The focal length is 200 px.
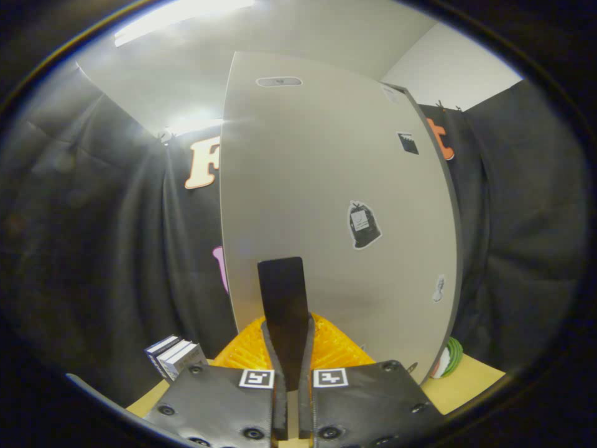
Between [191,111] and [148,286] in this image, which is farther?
[191,111]

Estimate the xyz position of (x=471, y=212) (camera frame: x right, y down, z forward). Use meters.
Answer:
(0.766, -0.070, 0.662)

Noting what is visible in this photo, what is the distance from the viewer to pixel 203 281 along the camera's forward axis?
27.93 inches

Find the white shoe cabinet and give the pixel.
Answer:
(327, 187)

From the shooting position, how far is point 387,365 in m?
0.059

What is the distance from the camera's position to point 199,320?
683 mm

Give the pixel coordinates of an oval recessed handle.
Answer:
(278, 81)

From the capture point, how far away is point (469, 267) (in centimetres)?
64.8

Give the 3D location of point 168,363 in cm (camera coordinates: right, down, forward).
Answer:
(-32.5, 39.3, 30.4)

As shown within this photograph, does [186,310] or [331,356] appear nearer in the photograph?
[331,356]

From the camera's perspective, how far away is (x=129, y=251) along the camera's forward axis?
0.552 metres

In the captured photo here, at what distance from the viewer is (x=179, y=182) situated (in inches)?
31.60

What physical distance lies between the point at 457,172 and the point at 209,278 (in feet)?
3.866

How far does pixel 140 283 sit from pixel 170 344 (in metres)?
0.319

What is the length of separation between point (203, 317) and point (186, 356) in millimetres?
315

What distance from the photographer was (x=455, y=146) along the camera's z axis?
2.267ft

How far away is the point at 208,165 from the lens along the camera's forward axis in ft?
2.603

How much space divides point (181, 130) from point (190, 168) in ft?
1.123

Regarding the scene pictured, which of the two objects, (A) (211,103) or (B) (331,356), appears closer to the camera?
(B) (331,356)
